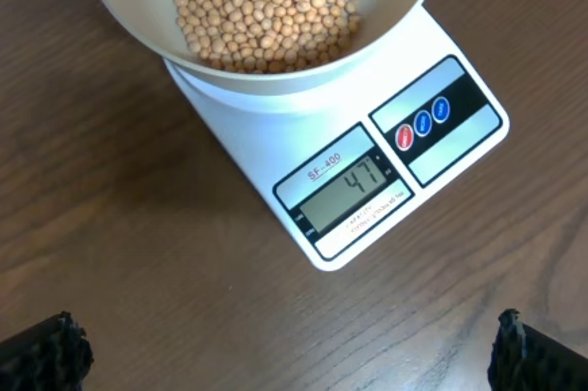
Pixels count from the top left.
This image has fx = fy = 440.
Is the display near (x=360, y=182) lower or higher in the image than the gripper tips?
In the image, the display near (x=360, y=182) appears higher than the gripper tips.

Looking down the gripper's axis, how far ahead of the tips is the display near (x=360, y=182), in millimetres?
164 mm from the fingertips.

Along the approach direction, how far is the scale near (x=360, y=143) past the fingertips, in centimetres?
I'd say 17.6 cm.

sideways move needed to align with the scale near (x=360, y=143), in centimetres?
It comes to 4.1 cm right.

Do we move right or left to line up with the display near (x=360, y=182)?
Right.

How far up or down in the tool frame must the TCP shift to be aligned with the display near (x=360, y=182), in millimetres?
Move the gripper 37 mm down.

